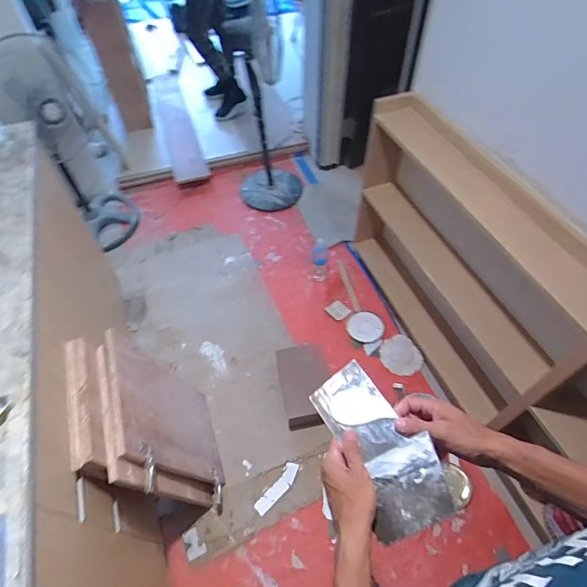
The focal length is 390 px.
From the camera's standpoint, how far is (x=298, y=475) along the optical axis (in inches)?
55.14

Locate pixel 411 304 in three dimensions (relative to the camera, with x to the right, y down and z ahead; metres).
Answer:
(0.543, 0.050, 1.795)

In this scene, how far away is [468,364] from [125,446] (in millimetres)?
1213

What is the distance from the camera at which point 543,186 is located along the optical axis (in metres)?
0.939

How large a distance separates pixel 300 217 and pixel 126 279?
101.6 cm

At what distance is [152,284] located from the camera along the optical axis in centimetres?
188.1

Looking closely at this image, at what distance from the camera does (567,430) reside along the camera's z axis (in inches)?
42.75

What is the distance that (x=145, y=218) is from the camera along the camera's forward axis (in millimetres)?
2270

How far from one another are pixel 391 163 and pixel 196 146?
1545 millimetres

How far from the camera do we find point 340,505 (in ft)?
1.575

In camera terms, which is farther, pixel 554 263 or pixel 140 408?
pixel 140 408

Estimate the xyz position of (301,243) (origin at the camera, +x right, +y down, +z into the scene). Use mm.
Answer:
(44, -280, 2169)

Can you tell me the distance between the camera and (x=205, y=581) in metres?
1.212

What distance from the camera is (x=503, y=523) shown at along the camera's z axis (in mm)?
1296

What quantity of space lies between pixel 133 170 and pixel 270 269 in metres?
1.223

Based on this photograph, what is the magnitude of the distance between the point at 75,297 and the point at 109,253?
899mm

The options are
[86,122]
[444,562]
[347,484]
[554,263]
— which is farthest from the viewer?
[86,122]

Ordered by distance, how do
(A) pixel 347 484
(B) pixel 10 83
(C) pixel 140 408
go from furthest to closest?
1. (B) pixel 10 83
2. (C) pixel 140 408
3. (A) pixel 347 484

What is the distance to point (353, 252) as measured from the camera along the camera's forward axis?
80.61 inches

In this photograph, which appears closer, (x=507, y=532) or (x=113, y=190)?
(x=507, y=532)

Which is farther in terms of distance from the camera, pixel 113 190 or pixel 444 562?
pixel 113 190

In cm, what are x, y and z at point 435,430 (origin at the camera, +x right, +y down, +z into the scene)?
(18.8, 18.2, 51.6)

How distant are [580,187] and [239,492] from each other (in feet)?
4.345
